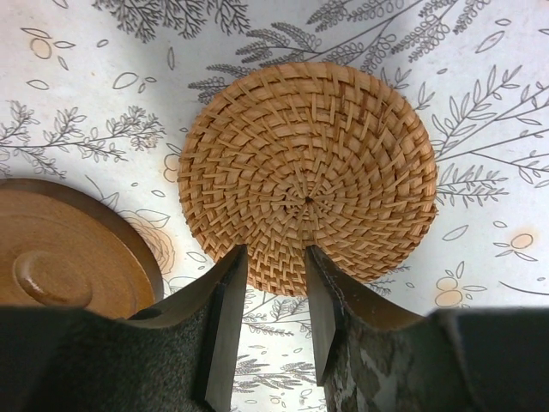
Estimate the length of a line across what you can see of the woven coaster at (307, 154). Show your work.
Physical size ≈ 10.2 cm
Edges: (182, 203), (431, 149)
Size in the image = √((431 − 182)² + (203 − 149)²) = 255 px
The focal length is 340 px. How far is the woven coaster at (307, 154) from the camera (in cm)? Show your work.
Distance from the camera = focal length × physical size / size in the image = 340 × 10.2 / 255 = 13.6 cm
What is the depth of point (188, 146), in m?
0.132
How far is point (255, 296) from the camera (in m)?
0.174
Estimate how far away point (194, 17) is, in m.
0.115
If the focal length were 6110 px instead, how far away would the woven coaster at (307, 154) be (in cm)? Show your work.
Distance from the camera = focal length × physical size / size in the image = 6110 × 10.2 / 255 = 244.4 cm
